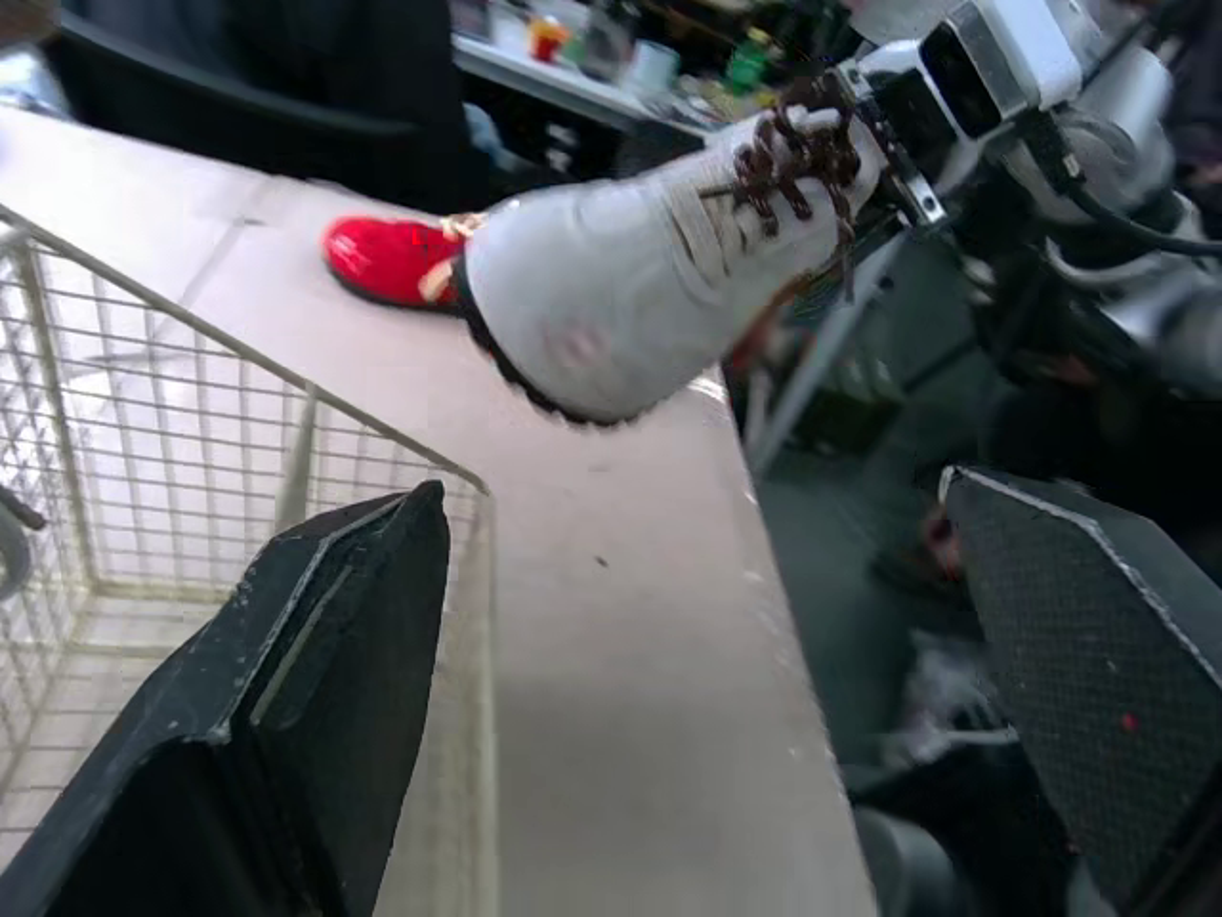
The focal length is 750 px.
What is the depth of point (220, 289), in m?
0.49
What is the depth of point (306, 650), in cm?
6.3
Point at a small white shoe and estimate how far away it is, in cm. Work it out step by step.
Position in the image: (604, 291)
Edge pixels: (477, 342), (858, 209)
Size in pixels = √((858 − 477)² + (342 − 209)²) = 404 px
Actual size ≈ 12.5 cm
Distance from the camera = focal length × actual size ÷ size in pixels = 750 × 12.5 ÷ 404 = 23.2 cm
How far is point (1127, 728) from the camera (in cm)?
6.6
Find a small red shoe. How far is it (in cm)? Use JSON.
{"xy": [392, 262], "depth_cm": 53.0}
